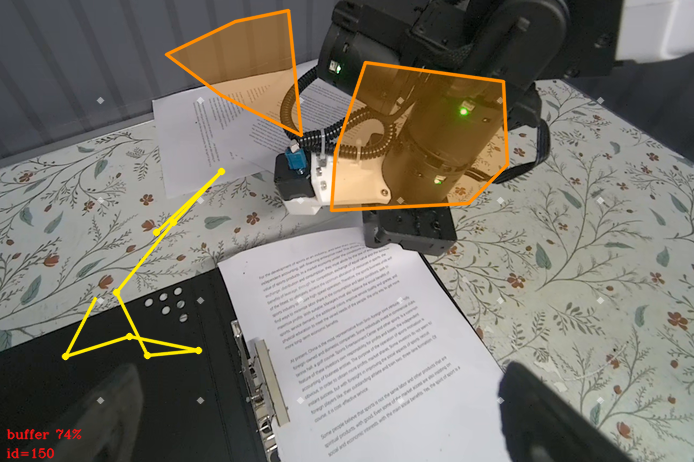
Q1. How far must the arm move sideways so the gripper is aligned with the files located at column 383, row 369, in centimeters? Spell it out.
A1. six centimetres to the right

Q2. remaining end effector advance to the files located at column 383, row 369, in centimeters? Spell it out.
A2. seventeen centimetres

